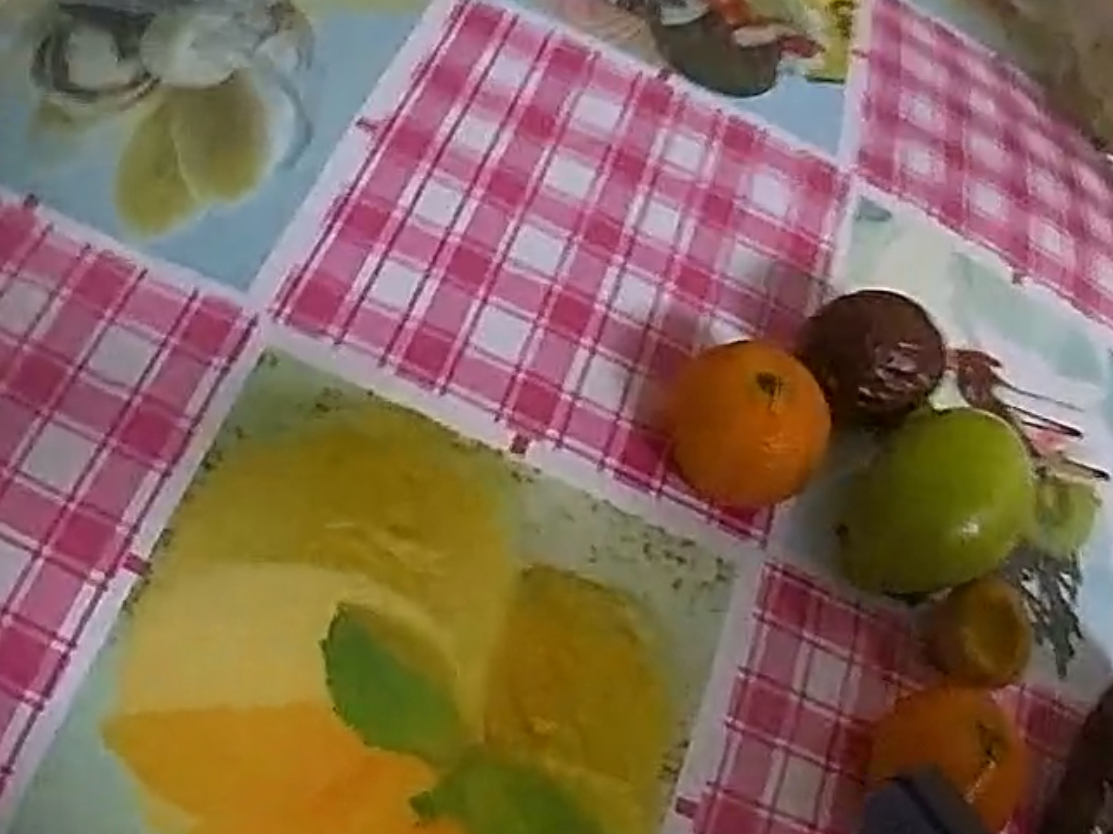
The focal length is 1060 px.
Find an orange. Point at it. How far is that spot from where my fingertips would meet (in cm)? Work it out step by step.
Where the fingertips would meet: at (406, 730), depth ≈ 13.1 cm
Orange: at (752, 419), depth ≈ 21.6 cm
Ahead = object depth − fingertip depth = 21.6 − 13.1 = 8.5 cm
Right of the fingertips ≈ 7.2 cm
Down from the fingertips ≈ -4.2 cm
Total distance = √(ahead² + right² + down²) = √(8.5² + 7.2² + (-4.2)²) = 11.9 cm
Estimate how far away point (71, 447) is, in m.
0.209
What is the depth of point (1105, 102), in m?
0.319
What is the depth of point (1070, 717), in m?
0.231
